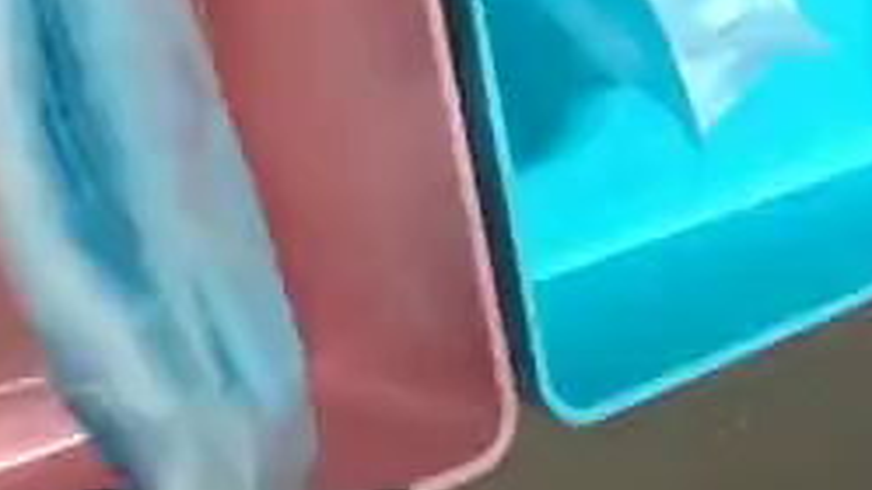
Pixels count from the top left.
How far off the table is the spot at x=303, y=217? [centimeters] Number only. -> 3.3
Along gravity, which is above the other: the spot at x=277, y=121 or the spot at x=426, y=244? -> spot at x=426, y=244
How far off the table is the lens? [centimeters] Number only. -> 35.2
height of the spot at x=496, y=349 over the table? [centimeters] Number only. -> 10.1
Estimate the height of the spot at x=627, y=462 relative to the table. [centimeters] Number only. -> 0.0
